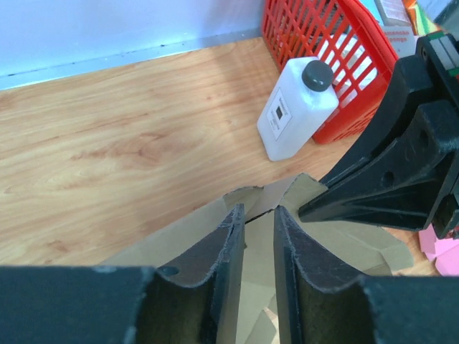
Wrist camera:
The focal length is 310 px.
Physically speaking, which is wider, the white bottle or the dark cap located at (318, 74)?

the white bottle

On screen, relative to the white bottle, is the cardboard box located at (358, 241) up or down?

down

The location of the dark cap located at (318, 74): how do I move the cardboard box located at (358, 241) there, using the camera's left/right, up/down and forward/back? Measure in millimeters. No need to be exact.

21 millimetres left / 172 millimetres up / 78 millimetres forward

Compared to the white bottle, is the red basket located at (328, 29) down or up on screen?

up

